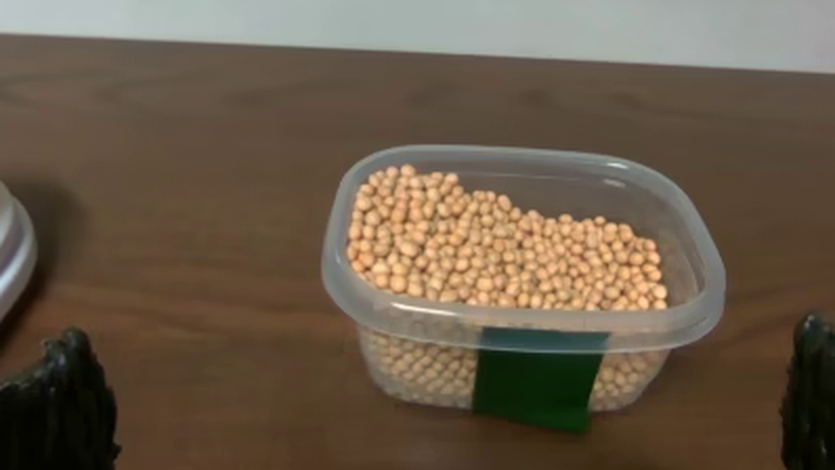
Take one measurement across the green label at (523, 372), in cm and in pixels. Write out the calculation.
True size ≈ 4.6 cm
Endpoints: (479, 365), (593, 384)
Size in the image = √((593 − 479)² + (384 − 365)²) = 116 px
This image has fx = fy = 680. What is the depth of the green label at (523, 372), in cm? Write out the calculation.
Depth = focal length × true size ÷ size in the image = 680 × 4.6 ÷ 116 = 27.0 cm
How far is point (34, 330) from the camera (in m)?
0.316
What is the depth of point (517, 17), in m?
0.619
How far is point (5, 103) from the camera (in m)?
0.499
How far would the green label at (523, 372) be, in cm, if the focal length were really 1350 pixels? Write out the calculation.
Depth = focal length × true size ÷ size in the image = 1350 × 4.6 ÷ 116 = 53.5 cm
